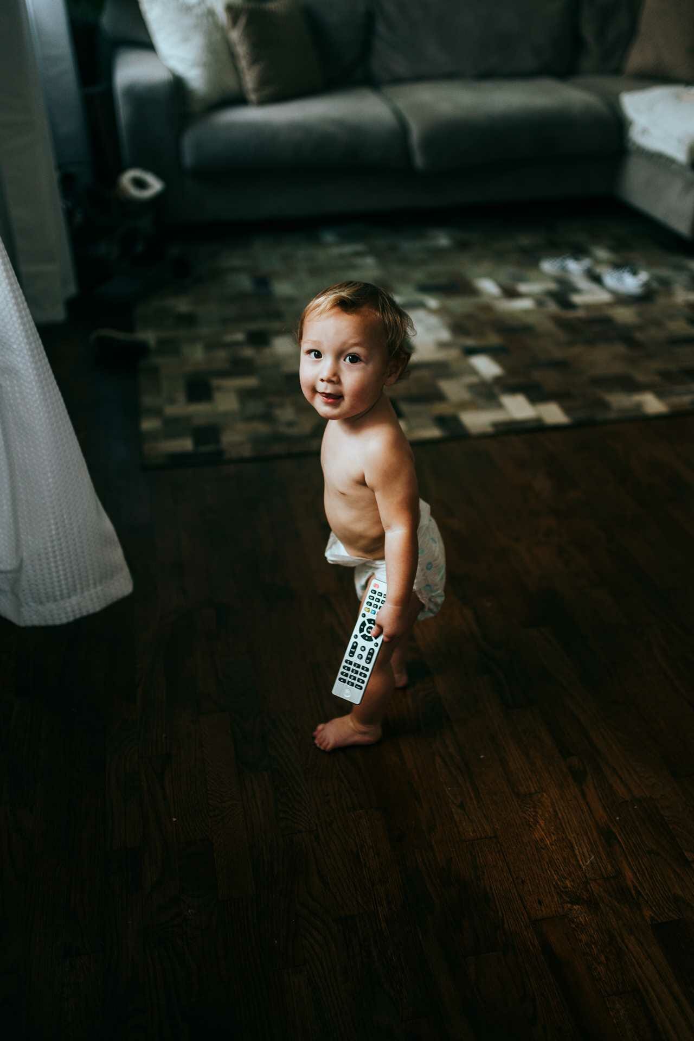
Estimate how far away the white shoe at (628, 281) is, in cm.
301.2
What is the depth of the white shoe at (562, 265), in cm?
317.6
